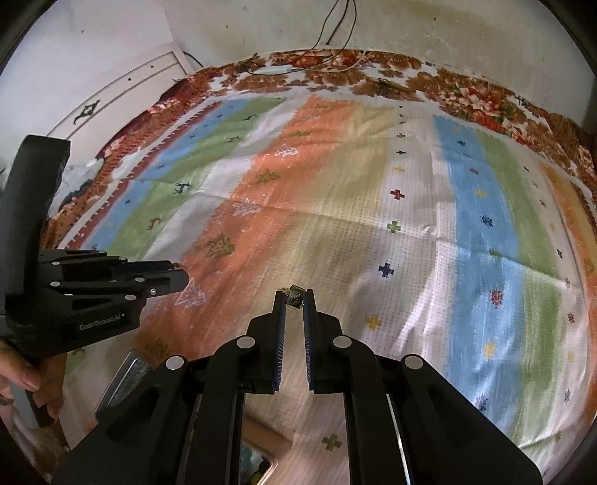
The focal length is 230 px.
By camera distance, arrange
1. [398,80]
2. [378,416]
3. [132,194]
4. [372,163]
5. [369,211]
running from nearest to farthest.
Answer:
1. [378,416]
2. [369,211]
3. [372,163]
4. [132,194]
5. [398,80]

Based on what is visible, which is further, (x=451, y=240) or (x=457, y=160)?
(x=457, y=160)

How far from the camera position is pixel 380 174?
309 mm

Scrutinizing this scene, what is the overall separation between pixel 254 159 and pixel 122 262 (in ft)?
0.936

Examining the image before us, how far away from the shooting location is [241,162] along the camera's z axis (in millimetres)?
370

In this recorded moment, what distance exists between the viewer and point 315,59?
66.9 cm

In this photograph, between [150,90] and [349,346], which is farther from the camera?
[150,90]

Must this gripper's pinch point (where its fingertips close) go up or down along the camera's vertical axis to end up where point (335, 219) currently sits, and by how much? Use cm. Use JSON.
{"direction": "up", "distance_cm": 6.6}

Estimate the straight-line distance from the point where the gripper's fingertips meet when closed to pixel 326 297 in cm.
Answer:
9.5

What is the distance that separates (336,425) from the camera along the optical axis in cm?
14.5

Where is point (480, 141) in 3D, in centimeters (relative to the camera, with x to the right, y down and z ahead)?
(41.8, -23.6, 35.9)

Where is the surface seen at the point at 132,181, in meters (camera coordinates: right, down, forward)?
(-0.379, -0.145, 0.411)

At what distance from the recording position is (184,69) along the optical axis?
32.82 inches

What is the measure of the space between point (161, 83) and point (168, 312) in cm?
113.7

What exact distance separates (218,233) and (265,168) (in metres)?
0.138

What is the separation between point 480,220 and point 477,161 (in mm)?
175

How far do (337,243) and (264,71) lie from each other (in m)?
0.820

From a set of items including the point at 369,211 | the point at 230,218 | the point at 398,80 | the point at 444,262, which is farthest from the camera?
the point at 398,80

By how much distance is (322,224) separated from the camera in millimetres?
272

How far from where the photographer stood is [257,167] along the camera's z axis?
356 millimetres

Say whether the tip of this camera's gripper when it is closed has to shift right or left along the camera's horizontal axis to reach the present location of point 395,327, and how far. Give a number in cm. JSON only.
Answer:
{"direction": "right", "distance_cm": 9.0}

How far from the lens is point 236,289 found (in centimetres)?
23.6

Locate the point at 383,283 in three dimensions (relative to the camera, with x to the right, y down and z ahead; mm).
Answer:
(86, 39, 217)

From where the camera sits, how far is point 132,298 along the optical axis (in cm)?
10.1

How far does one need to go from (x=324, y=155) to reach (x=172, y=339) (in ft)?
1.111

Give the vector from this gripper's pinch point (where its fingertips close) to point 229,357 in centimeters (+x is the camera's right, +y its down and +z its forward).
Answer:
(-2.4, 0.1, -6.2)

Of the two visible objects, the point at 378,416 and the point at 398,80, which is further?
the point at 398,80
